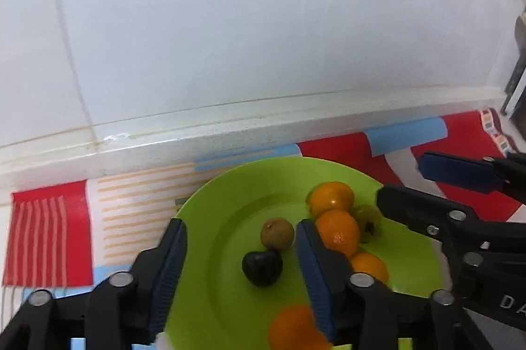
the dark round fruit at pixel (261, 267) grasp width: 3 cm
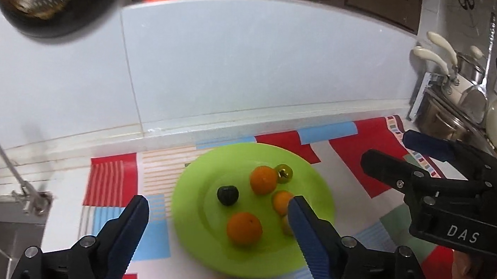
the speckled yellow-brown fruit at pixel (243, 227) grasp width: 4 cm
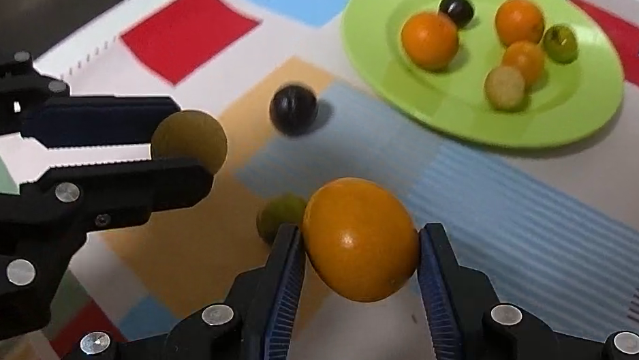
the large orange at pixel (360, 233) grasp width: 3 cm
